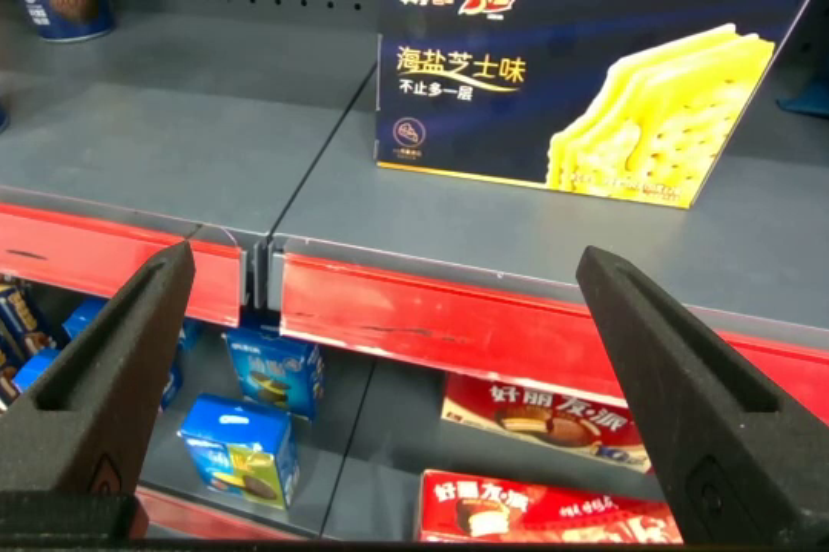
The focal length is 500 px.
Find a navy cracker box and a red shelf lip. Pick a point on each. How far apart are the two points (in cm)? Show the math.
Navy cracker box: pixel (576, 97), depth ≈ 25.4 cm
Red shelf lip: pixel (82, 253), depth ≈ 27.4 cm
Gap across the image ≈ 27.4 cm
Depth gap = 27.4 - 25.4 = 2.0 cm
Straight-line distance = sqrt(gap across the image^2 + depth gap^2) = sqrt(27.4^2 + 2.0^2) = 27.5 cm
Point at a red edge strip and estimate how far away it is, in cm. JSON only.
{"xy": [191, 519], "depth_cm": 55.2}
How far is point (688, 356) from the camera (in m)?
0.087
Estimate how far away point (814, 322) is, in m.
0.212
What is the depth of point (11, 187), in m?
0.280
